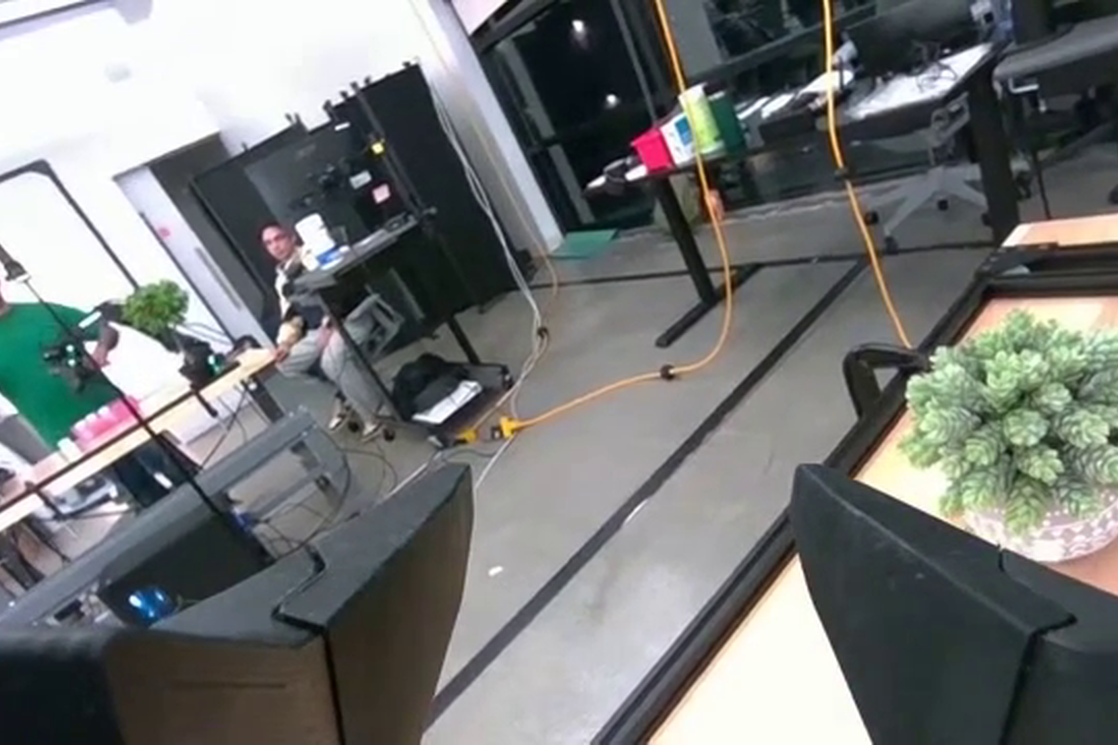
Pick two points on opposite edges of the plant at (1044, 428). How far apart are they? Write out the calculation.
Real size: about 12.6 cm
Opposite edges: (1005, 323), (1077, 515)
Apparent size = sqrt((1077 - 1005)^2 + (515 - 323)^2) = 205 px
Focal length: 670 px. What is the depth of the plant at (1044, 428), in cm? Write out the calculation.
Distance = focal length * real size / apparent size = 670 * 12.6 / 205 = 41.2 cm
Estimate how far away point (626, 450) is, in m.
2.733
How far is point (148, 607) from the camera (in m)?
2.477
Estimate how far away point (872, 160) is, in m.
3.518
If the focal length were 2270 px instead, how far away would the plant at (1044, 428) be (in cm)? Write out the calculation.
Distance = focal length * real size / apparent size = 2270 * 12.6 / 205 = 139.5 cm
